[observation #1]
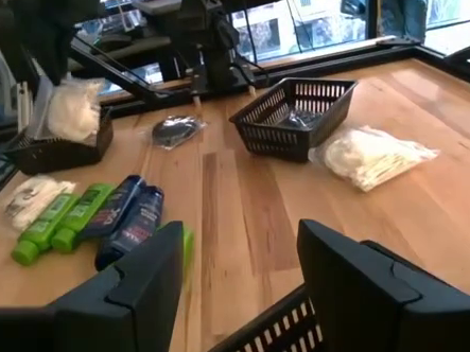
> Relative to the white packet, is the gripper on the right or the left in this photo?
left
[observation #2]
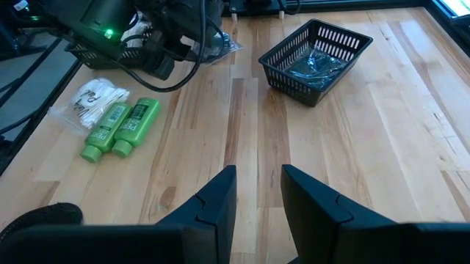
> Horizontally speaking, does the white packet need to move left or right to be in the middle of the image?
right
